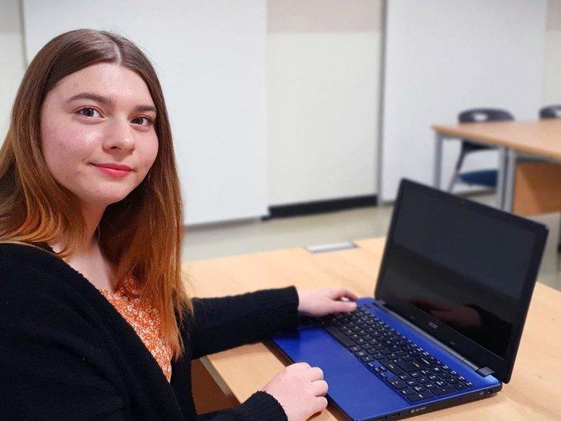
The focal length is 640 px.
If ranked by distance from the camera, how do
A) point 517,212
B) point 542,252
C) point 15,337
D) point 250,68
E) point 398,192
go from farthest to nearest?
point 250,68
point 517,212
point 398,192
point 542,252
point 15,337

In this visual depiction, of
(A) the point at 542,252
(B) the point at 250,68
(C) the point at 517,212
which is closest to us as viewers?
(A) the point at 542,252

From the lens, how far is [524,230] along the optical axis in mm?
1066

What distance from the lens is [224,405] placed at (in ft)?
4.83

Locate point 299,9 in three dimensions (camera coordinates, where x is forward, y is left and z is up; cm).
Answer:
(436, -13, 137)

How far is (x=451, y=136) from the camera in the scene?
3.79m

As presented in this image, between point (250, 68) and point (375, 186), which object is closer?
point (250, 68)

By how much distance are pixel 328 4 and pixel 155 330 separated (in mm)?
3745

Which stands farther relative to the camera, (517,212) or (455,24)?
(455,24)

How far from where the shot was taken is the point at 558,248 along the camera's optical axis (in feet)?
12.8

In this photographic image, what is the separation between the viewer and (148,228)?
1.14m

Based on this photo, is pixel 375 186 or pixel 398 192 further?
pixel 375 186

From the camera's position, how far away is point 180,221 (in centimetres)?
117

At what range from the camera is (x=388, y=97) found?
15.6 feet

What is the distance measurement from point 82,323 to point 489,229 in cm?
71

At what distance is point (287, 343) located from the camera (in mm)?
1237

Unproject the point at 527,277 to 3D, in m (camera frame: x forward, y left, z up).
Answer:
(1.05, -0.40, -0.11)

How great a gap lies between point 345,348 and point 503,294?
30 cm

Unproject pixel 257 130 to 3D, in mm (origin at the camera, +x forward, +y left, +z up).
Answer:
(4361, 155, 546)

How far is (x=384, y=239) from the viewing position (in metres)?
1.89

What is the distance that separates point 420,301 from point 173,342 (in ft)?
1.60

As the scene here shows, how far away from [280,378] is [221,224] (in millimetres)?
3530

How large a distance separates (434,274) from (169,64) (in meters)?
3.08
